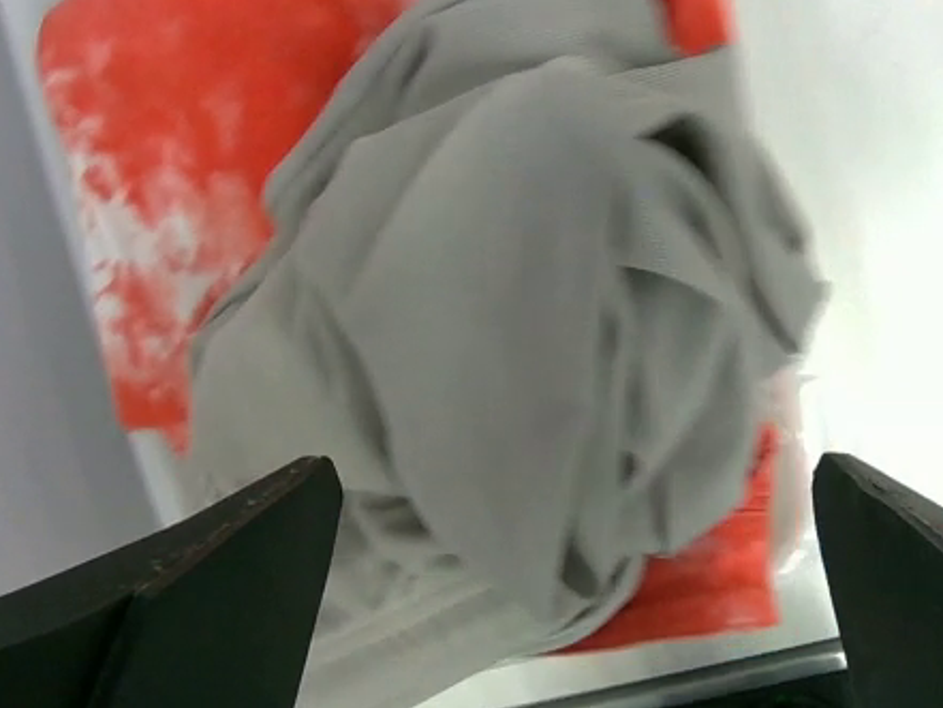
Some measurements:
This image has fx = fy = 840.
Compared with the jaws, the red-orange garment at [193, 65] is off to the left.
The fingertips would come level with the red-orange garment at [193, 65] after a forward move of 18.5 cm.
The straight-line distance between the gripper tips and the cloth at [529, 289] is 5.4 cm.
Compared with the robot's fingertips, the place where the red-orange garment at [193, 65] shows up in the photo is higher.
